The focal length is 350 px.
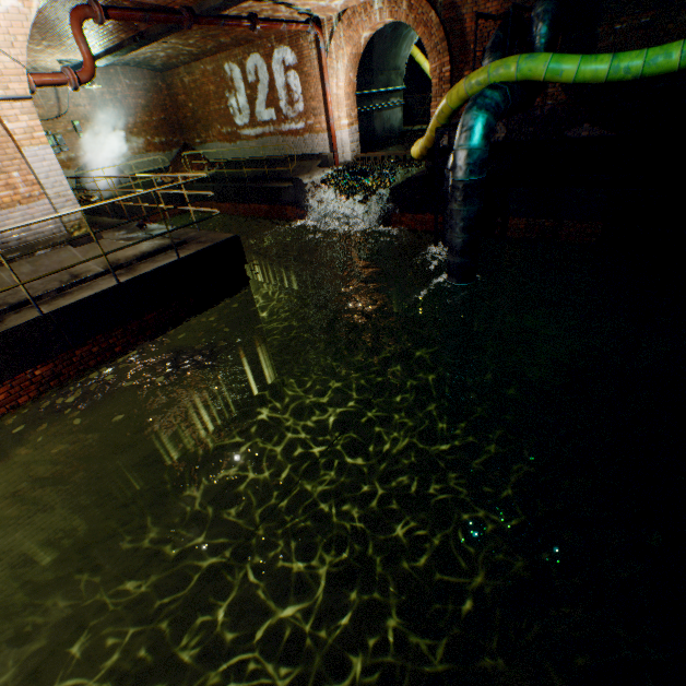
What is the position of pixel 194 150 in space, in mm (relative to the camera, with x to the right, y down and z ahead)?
(-7651, -9943, 18033)

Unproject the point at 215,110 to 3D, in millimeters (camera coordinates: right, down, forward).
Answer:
(-5782, -10520, 15855)

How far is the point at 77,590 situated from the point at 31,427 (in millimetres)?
3304

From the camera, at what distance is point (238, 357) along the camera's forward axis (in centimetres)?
904

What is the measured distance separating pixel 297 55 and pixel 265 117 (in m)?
2.79

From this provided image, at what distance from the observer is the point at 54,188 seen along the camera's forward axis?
689 cm

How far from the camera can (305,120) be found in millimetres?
13389

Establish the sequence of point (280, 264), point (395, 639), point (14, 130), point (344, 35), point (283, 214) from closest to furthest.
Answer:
point (395, 639) < point (14, 130) < point (344, 35) < point (283, 214) < point (280, 264)

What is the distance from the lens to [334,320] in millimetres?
13713

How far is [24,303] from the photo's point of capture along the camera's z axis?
5992 millimetres

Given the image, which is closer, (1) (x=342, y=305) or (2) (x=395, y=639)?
(2) (x=395, y=639)

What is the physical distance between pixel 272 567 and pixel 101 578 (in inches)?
129

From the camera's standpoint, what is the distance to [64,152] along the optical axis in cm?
1459

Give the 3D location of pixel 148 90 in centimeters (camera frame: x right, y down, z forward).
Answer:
(-915, -1184, 1638)

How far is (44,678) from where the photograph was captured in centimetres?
572

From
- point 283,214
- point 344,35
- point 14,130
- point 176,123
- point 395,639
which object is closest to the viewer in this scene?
point 395,639

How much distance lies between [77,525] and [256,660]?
4.28m

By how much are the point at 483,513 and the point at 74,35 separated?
40.9ft

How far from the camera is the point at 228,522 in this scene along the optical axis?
766cm

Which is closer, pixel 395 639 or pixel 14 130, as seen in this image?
pixel 395 639

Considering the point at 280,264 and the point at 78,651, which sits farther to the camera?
the point at 280,264

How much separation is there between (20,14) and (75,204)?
2.92m

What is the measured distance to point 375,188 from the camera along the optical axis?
38.5 ft
